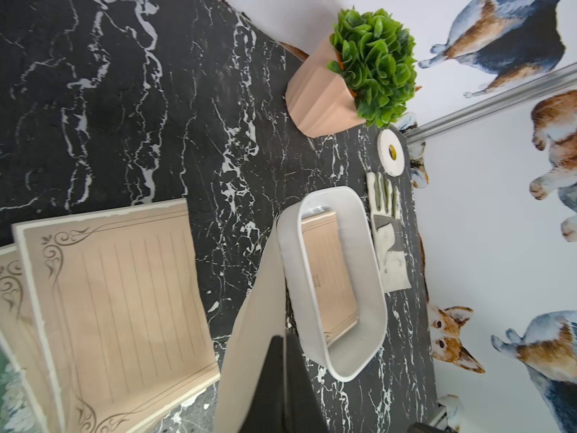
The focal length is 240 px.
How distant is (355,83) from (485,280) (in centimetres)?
61.5

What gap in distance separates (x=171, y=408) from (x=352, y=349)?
0.25m

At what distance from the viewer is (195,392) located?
0.821 ft

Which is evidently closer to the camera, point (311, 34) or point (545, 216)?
point (311, 34)

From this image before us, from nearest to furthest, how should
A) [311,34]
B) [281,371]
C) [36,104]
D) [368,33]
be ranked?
[281,371], [36,104], [368,33], [311,34]

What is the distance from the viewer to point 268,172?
0.37m

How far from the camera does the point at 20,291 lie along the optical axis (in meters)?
0.18

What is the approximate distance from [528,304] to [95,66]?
0.88 m

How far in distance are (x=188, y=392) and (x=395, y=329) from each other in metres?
0.46

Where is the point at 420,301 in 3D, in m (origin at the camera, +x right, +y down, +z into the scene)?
(0.348, 0.211, 0.650)

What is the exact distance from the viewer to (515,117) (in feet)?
2.02

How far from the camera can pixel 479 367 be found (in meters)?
0.62

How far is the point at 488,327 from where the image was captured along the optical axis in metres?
0.61

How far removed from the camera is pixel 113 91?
9.64 inches

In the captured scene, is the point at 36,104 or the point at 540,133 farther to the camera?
the point at 540,133

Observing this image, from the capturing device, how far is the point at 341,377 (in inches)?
12.39

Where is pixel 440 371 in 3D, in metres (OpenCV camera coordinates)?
(0.420, 0.401, 0.681)

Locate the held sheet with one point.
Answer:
[257, 319]
